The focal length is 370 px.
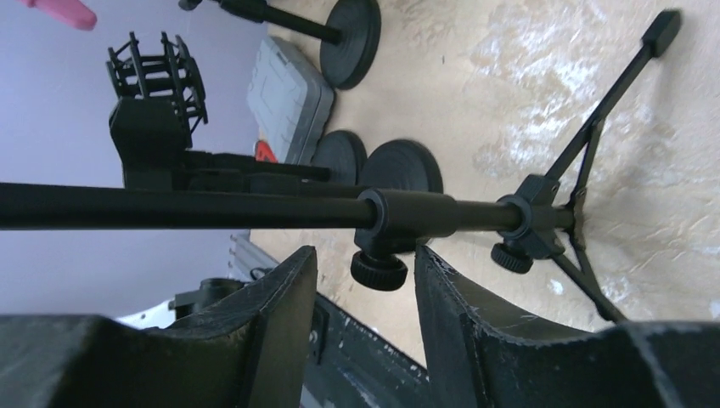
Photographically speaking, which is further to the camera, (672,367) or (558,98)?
(558,98)

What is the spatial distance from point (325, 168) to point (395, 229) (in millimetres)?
296

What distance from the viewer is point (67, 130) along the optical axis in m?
0.577

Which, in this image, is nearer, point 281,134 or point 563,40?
point 563,40

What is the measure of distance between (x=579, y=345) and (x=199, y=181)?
247 millimetres

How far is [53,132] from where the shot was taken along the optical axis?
1.865 feet

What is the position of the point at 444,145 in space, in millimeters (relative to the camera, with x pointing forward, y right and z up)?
(314, 66, 54)

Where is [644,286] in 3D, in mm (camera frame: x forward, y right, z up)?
(195, 148, -42)

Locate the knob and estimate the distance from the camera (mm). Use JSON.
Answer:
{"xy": [378, 270], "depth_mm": 148}

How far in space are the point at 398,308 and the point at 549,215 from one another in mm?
201

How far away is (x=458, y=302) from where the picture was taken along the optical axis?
0.285 ft

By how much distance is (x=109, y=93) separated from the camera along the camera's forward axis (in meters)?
0.600

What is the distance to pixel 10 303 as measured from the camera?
571 millimetres

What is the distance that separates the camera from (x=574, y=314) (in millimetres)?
224

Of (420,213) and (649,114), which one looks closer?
(420,213)

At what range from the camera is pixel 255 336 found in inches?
2.78

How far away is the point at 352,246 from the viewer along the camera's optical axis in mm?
422

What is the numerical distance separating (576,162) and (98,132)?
0.691m
